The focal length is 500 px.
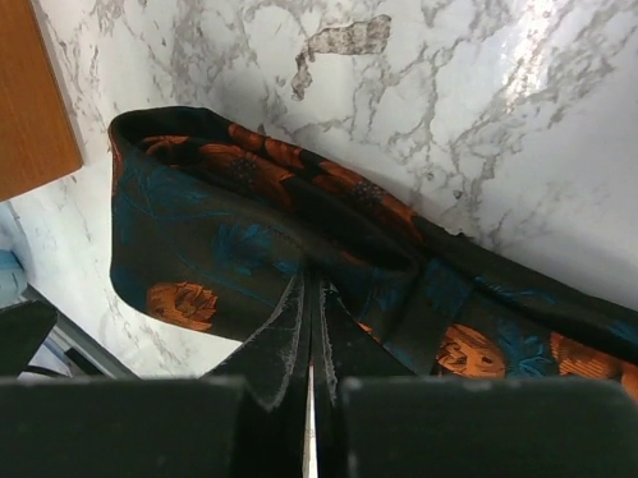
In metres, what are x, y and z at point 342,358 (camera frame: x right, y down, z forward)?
(0.004, 0.020, 0.087)

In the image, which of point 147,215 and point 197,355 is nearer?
point 147,215

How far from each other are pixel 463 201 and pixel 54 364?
54.5cm

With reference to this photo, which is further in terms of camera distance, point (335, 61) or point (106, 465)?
point (335, 61)

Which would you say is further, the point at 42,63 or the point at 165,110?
the point at 42,63

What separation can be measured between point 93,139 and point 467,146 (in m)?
0.20

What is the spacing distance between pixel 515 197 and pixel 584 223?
1.6 centimetres

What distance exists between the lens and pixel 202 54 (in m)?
0.17

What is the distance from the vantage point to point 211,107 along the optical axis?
176mm

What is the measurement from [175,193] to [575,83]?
0.10 metres

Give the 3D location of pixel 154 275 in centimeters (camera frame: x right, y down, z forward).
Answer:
(-5.0, 1.1, 15.3)

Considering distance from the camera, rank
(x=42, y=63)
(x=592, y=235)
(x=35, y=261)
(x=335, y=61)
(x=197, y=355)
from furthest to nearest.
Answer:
1. (x=35, y=261)
2. (x=197, y=355)
3. (x=42, y=63)
4. (x=335, y=61)
5. (x=592, y=235)

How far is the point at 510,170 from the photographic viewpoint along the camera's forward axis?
117mm

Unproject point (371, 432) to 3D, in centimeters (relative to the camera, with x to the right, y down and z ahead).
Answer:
(0.3, 1.2, 3.3)

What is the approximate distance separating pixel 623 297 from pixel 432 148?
0.186 ft

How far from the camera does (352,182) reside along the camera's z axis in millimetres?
144

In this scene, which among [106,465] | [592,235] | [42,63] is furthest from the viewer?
[42,63]

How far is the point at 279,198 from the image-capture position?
146 millimetres

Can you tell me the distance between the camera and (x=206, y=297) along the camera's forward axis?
15.2cm

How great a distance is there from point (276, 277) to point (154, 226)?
39mm

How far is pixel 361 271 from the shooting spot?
132mm

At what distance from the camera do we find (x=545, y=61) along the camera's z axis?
101mm

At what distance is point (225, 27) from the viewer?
152 millimetres
